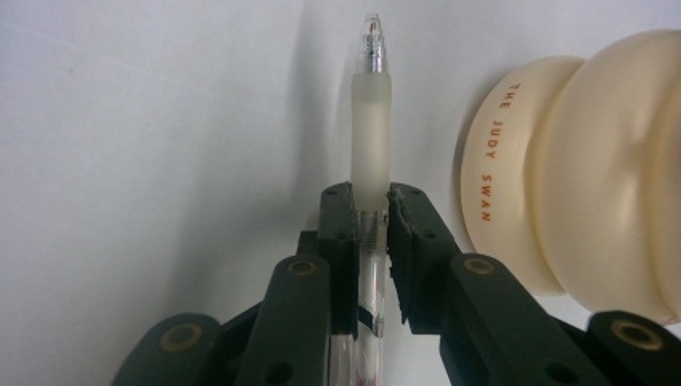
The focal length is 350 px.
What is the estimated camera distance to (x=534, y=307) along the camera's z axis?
0.198ft

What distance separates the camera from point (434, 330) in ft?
0.264

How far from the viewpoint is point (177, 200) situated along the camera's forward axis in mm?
95

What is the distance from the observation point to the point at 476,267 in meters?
0.072

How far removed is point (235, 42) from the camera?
10.0 cm

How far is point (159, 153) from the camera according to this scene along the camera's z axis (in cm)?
9.2

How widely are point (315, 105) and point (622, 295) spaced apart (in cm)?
11.0

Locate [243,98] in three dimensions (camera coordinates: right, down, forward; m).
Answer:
(-0.028, -0.028, 0.102)

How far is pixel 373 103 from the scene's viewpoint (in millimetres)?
87

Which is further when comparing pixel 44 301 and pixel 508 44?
pixel 508 44

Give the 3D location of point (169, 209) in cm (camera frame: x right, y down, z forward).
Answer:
(-4.6, 0.4, 9.4)

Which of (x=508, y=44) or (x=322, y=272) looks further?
(x=508, y=44)

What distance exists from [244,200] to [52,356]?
0.059m

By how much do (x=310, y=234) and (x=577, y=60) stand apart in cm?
12.0

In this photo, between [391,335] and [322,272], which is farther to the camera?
[391,335]

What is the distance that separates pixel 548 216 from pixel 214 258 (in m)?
0.103

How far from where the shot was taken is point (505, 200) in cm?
12.1
